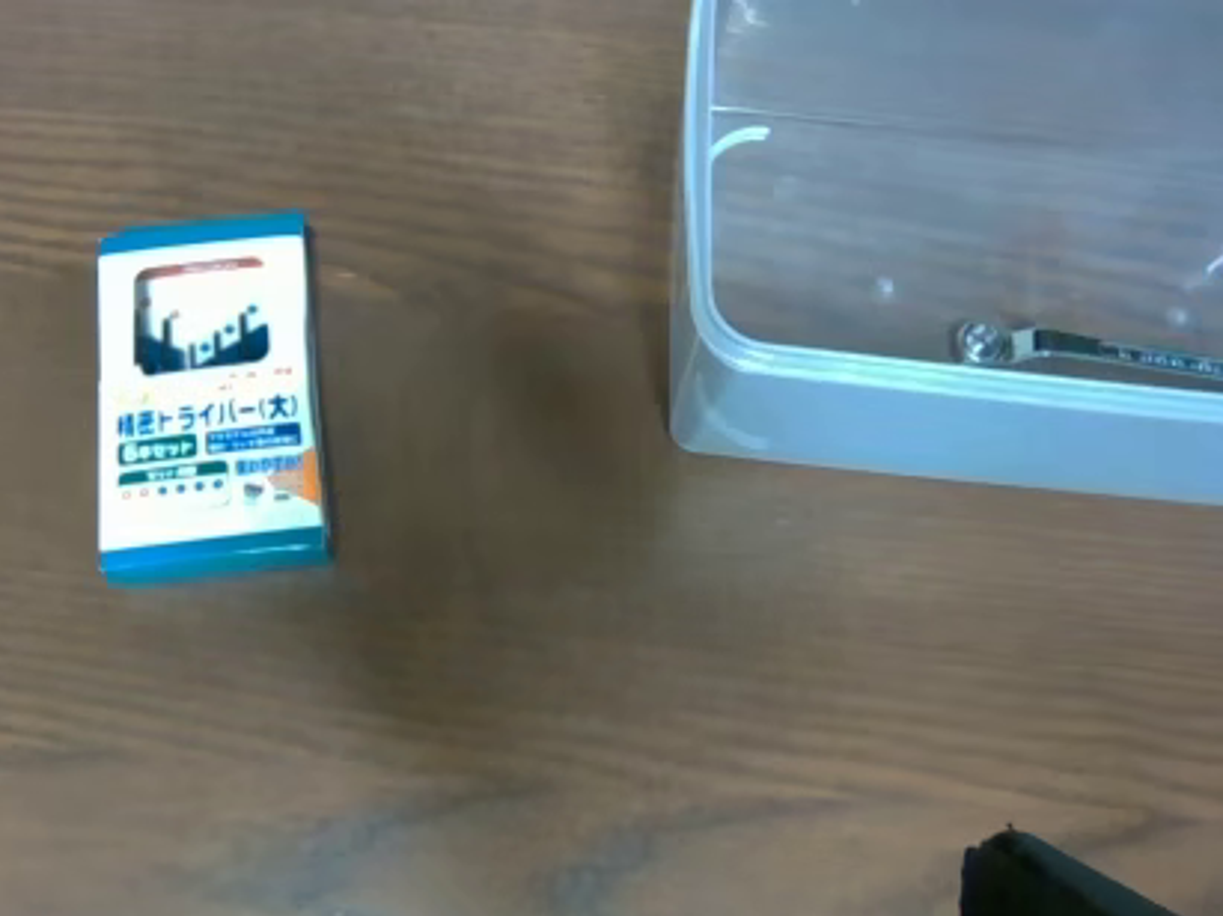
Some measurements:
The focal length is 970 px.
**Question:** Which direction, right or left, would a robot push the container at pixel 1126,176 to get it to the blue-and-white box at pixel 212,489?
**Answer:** left

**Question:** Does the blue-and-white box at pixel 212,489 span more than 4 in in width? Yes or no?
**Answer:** no

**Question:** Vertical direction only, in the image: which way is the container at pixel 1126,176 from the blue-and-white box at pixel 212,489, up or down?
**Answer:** up

